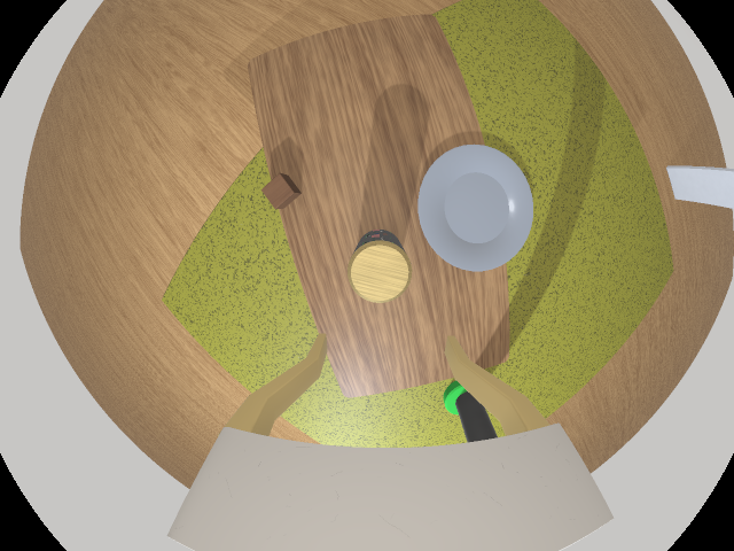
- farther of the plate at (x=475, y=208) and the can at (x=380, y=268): the plate
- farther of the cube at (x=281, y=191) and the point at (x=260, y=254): the point at (x=260, y=254)
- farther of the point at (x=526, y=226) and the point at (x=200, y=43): the point at (x=200, y=43)
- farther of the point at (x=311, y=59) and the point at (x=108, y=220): the point at (x=108, y=220)
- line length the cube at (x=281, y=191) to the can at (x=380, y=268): 0.179 meters
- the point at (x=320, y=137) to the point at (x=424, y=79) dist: 0.182 meters
